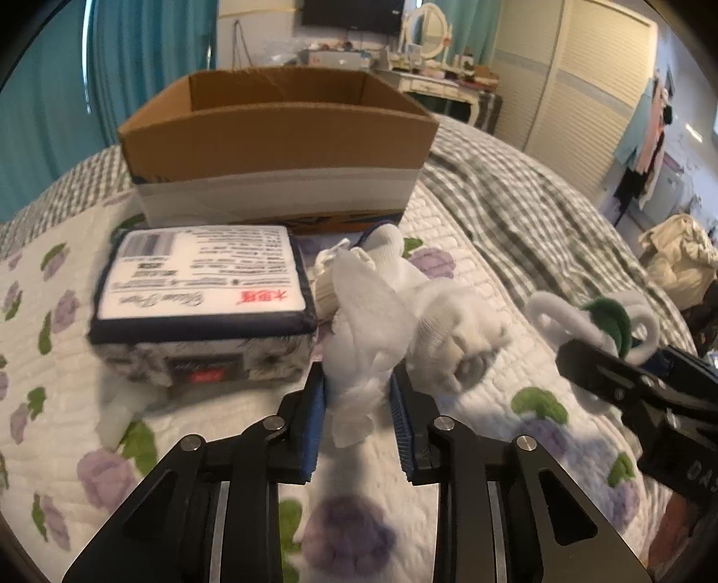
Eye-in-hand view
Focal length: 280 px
[INFO] camera depth of the white sock @ (448, 314): 5.1 in
[INFO] distance from camera to the open cardboard box @ (278, 148): 5.6 in
[INFO] measured distance the open cardboard box @ (278, 148) to the white sock @ (448, 314): 5.3 in
[INFO] the crumpled white tissue @ (364, 322) z-depth: 3.7 in
[INFO] the soft tissue pack @ (202, 287) / the crumpled white tissue @ (364, 322) distance: 2.9 in
[INFO] the soft tissue pack @ (202, 287) distance from lens: 4.4 in
[INFO] the spot at pixel (300, 520) depth: 3.7 in
